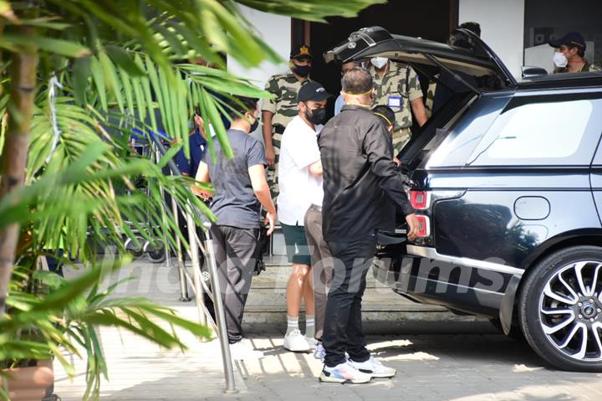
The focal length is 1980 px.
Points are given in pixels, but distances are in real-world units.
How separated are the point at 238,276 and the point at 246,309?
2.51m

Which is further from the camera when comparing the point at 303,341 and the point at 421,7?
the point at 421,7

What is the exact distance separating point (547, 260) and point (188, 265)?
7.05 m

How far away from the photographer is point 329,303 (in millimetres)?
12369

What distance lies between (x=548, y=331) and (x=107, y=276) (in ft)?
32.8

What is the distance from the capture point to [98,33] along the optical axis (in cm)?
353

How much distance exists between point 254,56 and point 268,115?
1731cm

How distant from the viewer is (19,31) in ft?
10.6

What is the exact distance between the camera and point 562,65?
19.9 metres

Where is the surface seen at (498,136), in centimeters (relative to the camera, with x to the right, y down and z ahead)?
(130, -42, 1307)

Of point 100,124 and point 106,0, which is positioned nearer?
point 106,0

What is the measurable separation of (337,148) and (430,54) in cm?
107

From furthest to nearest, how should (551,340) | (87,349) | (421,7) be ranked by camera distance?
1. (421,7)
2. (551,340)
3. (87,349)

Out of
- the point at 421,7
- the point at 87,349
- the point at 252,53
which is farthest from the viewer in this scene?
the point at 421,7

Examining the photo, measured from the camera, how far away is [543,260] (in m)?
12.8

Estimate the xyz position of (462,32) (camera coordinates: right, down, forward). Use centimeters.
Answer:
(114, -119, 1401)

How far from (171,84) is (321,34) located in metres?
21.7

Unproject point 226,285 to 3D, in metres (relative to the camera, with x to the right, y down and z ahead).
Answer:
(-0.52, 0.59, 13.67)

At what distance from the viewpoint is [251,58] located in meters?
2.78

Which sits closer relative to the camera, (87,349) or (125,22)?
(125,22)

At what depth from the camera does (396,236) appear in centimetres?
1358

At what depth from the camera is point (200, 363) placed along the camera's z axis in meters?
12.3

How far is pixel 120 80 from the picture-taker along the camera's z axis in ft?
18.4
